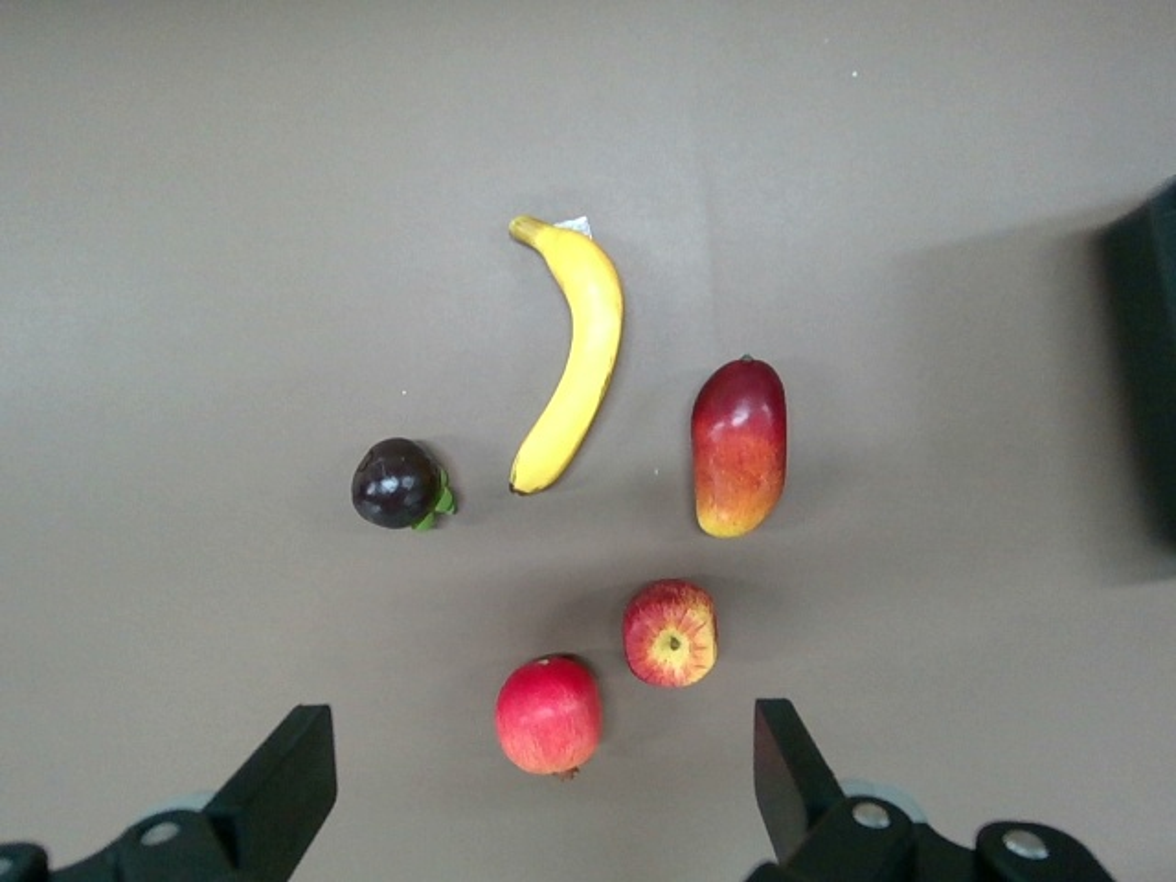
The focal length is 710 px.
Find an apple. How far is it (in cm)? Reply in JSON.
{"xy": [673, 633], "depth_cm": 47.0}
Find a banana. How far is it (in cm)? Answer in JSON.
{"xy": [572, 359], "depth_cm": 47.6}
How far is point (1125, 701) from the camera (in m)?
0.523
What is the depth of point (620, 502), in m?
0.521
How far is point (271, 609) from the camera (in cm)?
54.8
